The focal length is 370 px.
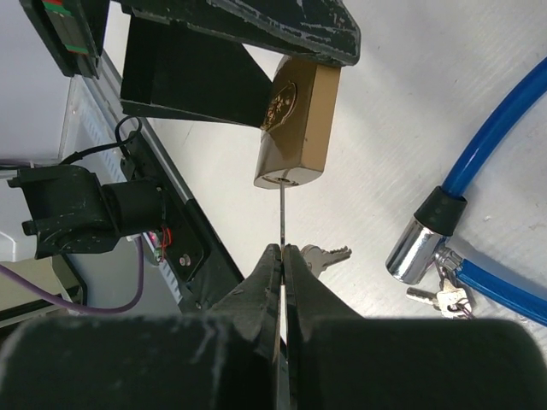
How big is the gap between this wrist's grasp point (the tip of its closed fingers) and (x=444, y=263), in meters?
0.113

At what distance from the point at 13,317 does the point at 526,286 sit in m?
2.834

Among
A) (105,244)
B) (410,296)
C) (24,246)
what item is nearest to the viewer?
(410,296)

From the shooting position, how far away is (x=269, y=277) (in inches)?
4.13

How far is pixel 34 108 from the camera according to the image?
63.0 centimetres

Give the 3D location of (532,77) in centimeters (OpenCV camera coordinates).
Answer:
(12.3, -6.1, 17.0)

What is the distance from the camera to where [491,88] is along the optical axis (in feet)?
0.631

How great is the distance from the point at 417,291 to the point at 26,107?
66.8cm

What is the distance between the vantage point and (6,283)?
2.368m

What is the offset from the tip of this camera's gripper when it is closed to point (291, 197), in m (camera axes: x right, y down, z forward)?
(0.010, -0.025, 0.160)

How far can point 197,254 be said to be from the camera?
41.1 cm

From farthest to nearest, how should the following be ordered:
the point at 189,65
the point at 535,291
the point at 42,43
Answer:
1. the point at 42,43
2. the point at 535,291
3. the point at 189,65

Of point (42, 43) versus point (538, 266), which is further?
point (42, 43)

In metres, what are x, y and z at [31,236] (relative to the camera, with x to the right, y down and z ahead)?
(-0.225, 0.029, 0.349)

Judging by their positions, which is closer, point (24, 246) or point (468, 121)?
point (468, 121)

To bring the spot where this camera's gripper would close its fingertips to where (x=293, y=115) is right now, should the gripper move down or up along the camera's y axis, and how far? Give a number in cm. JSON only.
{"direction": "up", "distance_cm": 5.2}

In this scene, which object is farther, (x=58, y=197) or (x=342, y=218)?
(x=58, y=197)

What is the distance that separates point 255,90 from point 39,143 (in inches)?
25.97

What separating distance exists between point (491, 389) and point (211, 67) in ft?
0.560

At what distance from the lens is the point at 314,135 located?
125 mm

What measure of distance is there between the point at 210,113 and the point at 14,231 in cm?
27.1

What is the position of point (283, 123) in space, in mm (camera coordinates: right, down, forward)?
(4, -31, 141)

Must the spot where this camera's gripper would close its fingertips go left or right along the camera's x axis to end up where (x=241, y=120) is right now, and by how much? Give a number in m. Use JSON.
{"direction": "left", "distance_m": 0.020}

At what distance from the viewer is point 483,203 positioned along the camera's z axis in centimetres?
20.4

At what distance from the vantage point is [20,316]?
7.699ft

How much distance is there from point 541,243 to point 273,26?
0.176m

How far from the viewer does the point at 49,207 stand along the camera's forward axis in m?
0.357
